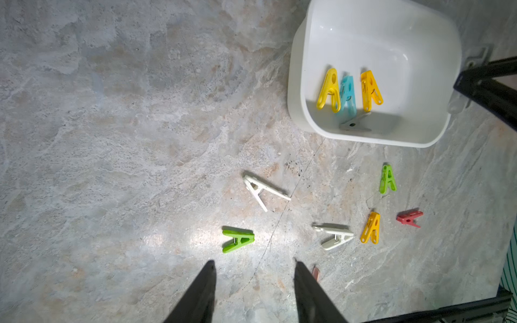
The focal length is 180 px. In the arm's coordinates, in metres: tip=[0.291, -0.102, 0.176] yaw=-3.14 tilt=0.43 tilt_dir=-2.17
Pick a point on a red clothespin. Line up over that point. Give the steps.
Red clothespin: at (406, 219)
Going straight down, the gripper lands at: (225, 188)
Error right in the picture ≈ 0.337 m
Error up in the picture ≈ -0.074 m
Picture right, in the arm's axes = (cos(yaw), sin(yaw)) = (cos(-3.14), sin(-3.14)) = (-1.000, -0.002)
Picture up, in the arm's axes = (-sin(yaw), cos(yaw)) = (0.002, -1.000)
Move = error right × picture right + error up × picture up = 0.337 × (-1.000, -0.002) + (-0.074) × (0.002, -1.000) = (-0.337, 0.073) m
Goal = tip + move = (0.291, -0.102) + (-0.337, 0.073) = (-0.046, -0.029) m
Distance to move = √((-0.337)² + 0.073²) = 0.345 m
Lined up already (within 0.02 m)? 0.345 ≥ 0.02, so no
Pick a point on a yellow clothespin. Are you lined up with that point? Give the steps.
Yellow clothespin: at (369, 84)
Going straight down, the gripper lands at: (225, 188)
Error right in the picture ≈ 0.226 m
Error up in the picture ≈ 0.146 m
Picture right, in the arm's axes = (cos(yaw), sin(yaw)) = (cos(-3.14), sin(-3.14)) = (-1.000, -0.002)
Picture up, in the arm's axes = (-sin(yaw), cos(yaw)) = (0.002, -1.000)
Move = error right × picture right + error up × picture up = 0.226 × (-1.000, -0.002) + 0.146 × (0.002, -1.000) = (-0.226, -0.146) m
Goal = tip + move = (0.291, -0.102) + (-0.226, -0.146) = (0.065, -0.248) m
Distance to move = √((-0.226)² + (-0.146)²) = 0.269 m
Lined up (within 0.02 m)? 0.269 ≥ 0.02, so no
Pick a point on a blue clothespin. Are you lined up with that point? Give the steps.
Blue clothespin: at (347, 94)
Going straight down, the gripper lands at: (225, 188)
Error right in the picture ≈ 0.187 m
Error up in the picture ≈ 0.129 m
Picture right, in the arm's axes = (cos(yaw), sin(yaw)) = (cos(-3.14), sin(-3.14)) = (-1.000, -0.002)
Picture up, in the arm's axes = (-sin(yaw), cos(yaw)) = (0.002, -1.000)
Move = error right × picture right + error up × picture up = 0.187 × (-1.000, -0.002) + 0.129 × (0.002, -1.000) = (-0.187, -0.129) m
Goal = tip + move = (0.291, -0.102) + (-0.187, -0.129) = (0.104, -0.231) m
Distance to move = √((-0.187)² + (-0.129)²) = 0.227 m
Lined up (within 0.02 m)? 0.227 ≥ 0.02, so no
